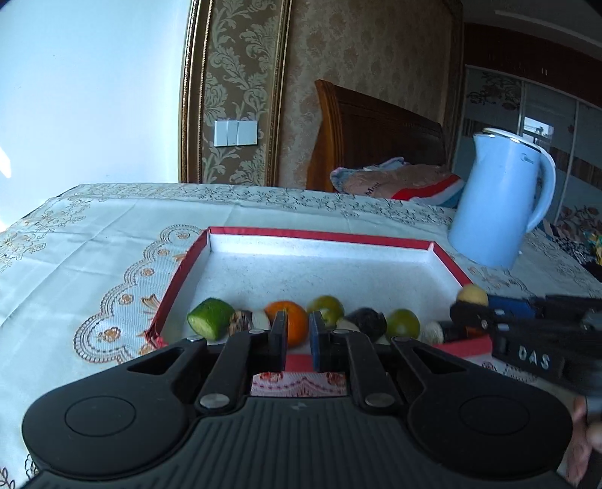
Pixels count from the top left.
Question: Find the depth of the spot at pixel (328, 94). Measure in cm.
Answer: ~112.0 cm.

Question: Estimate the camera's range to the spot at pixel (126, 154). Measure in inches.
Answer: ~28.4 in.

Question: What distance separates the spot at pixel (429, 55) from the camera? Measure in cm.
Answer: ~176.9 cm.

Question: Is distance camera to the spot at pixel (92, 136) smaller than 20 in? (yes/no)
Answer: No.

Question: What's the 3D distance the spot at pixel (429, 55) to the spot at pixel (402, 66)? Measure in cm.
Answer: ~58.8 cm.

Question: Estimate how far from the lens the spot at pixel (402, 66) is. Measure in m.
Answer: ~1.555 m.

